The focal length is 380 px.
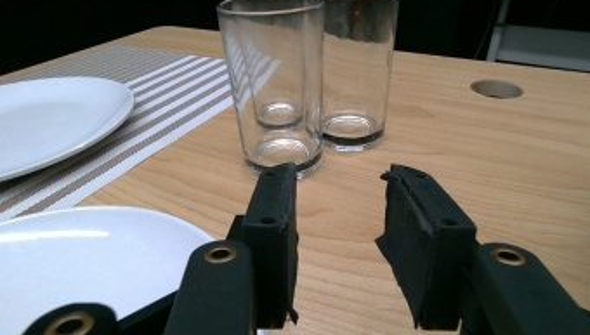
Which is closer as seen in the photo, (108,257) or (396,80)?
(108,257)

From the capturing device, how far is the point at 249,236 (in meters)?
0.076

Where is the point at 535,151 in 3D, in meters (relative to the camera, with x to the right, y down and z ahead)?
(0.182, -0.012, 0.276)

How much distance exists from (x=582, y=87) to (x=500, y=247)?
0.402 metres

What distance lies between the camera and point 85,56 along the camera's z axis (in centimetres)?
54.1

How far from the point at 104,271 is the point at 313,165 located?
5.56 inches

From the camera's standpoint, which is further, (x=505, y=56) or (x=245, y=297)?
(x=505, y=56)

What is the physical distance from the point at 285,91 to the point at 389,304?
130 millimetres

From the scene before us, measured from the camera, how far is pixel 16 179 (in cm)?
28.1

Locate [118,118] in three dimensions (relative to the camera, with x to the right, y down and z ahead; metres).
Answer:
(-0.145, -0.040, 0.318)

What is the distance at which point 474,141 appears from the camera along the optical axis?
29.4cm

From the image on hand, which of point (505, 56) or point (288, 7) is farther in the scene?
point (505, 56)

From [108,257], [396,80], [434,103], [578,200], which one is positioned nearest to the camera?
[108,257]

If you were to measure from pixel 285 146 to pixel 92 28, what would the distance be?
1.311 m

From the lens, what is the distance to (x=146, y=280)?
7.32 inches

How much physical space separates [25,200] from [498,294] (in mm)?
293

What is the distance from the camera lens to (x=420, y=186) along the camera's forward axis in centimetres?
9.2

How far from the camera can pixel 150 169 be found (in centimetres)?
28.4

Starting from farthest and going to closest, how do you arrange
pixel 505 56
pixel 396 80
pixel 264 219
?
pixel 505 56 → pixel 396 80 → pixel 264 219

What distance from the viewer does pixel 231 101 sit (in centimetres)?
38.2

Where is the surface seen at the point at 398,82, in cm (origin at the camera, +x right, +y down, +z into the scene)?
(11.1, -9.1, 40.3)

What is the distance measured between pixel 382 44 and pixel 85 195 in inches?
8.81

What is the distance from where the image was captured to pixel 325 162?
279 mm
